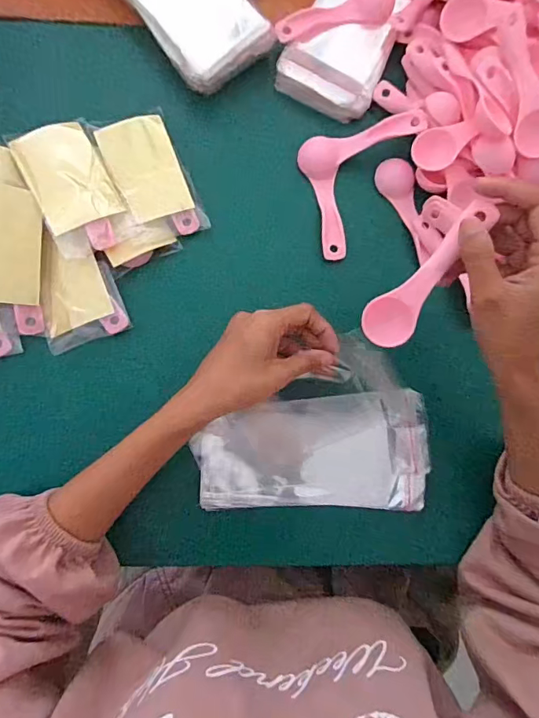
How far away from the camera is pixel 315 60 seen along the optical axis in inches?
15.61

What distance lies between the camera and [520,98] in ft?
1.169

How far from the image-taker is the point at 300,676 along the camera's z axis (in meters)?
0.300

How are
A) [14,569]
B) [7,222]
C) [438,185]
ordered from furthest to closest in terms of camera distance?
[438,185]
[7,222]
[14,569]

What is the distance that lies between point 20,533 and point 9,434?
0.109 meters

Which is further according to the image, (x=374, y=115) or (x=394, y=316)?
(x=374, y=115)

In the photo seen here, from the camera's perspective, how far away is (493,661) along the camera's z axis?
1.000ft

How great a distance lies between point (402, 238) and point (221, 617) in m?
0.356

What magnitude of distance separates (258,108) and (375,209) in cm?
14.8

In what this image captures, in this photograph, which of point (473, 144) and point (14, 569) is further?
point (473, 144)

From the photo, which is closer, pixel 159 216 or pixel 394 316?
pixel 394 316

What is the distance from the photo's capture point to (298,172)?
1.346 feet

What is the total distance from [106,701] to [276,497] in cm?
17.6

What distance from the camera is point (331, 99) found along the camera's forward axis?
0.400m

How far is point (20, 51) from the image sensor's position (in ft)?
1.304

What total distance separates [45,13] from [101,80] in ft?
0.261

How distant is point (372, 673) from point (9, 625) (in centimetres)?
23.6

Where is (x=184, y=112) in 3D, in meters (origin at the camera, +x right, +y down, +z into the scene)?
(-0.079, -0.227, 0.409)

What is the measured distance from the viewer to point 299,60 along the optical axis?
397mm

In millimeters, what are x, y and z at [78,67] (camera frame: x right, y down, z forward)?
(-174, -265, 402)

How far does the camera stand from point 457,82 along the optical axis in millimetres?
376

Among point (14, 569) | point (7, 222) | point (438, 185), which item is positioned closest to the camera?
point (14, 569)

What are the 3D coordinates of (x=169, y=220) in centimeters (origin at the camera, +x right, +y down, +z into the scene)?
(-8.7, -12.0, 38.3)
